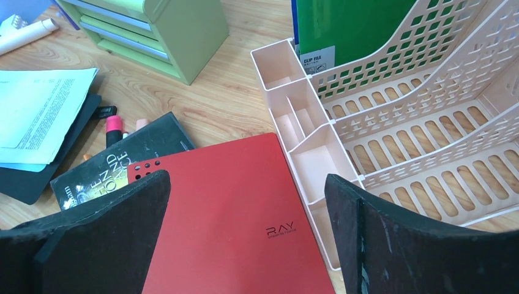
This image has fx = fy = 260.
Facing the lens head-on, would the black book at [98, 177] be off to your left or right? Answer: right
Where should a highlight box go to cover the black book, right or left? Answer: left
